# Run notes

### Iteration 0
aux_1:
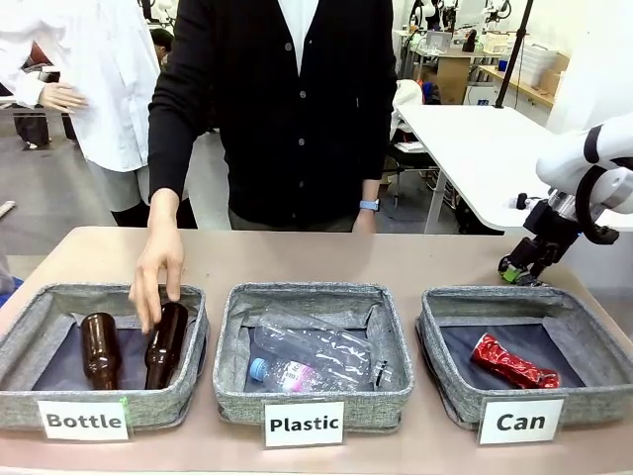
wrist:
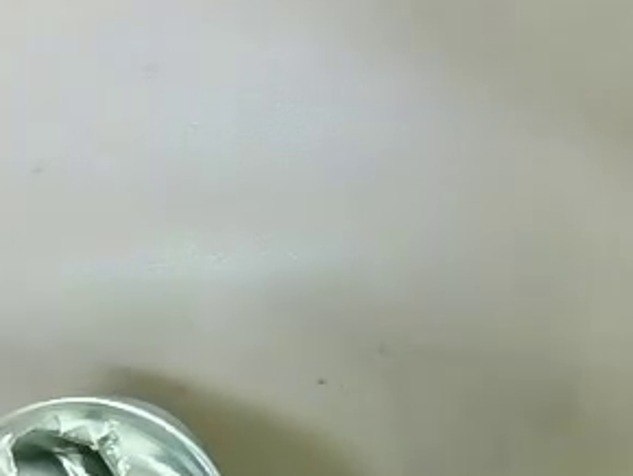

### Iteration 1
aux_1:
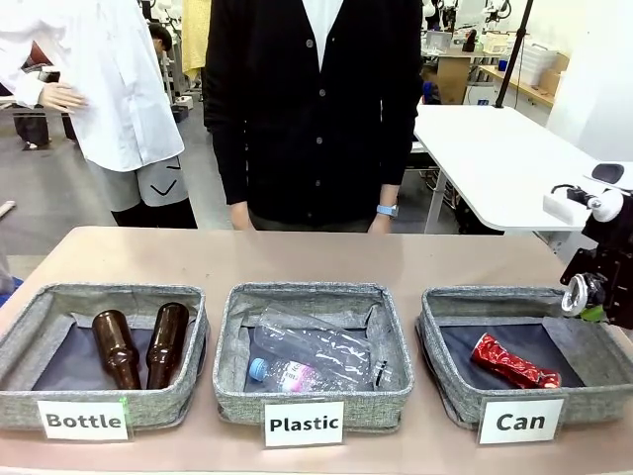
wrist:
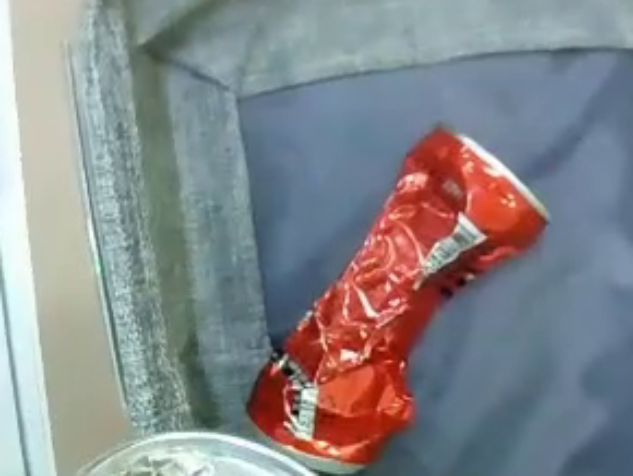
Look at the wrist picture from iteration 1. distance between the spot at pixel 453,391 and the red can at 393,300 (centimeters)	6
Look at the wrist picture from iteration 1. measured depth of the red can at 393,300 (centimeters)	26
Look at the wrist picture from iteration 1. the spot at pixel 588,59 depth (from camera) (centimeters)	29
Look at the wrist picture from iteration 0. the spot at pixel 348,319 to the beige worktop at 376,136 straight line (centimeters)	3
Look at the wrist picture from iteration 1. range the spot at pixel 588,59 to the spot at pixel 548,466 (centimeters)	16
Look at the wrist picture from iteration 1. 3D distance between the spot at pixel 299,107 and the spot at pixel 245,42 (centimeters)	3
